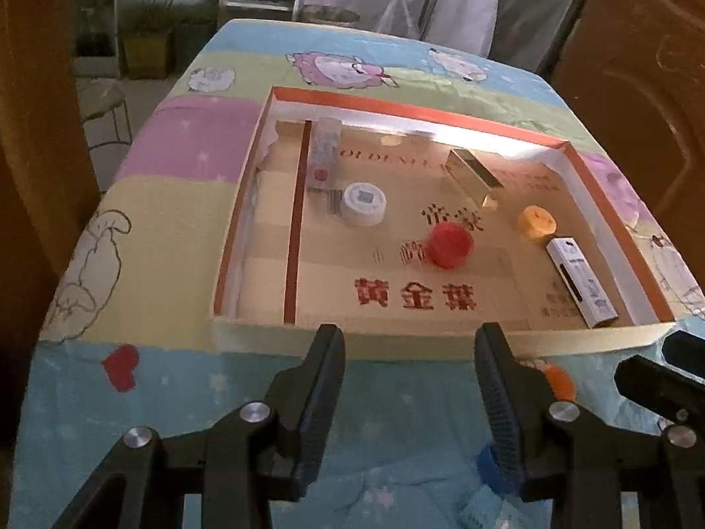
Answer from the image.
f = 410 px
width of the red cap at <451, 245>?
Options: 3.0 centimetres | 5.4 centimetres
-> 3.0 centimetres
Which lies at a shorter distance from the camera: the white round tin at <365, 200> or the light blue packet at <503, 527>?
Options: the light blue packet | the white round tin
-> the light blue packet
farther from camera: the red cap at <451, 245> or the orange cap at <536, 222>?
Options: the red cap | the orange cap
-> the orange cap
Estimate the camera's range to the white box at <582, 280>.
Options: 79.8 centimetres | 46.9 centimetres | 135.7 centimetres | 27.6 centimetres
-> 27.6 centimetres
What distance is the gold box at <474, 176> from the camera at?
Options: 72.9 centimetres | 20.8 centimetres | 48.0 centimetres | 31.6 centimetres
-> 31.6 centimetres
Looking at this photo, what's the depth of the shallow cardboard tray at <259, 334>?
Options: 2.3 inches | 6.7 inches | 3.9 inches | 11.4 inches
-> 6.7 inches
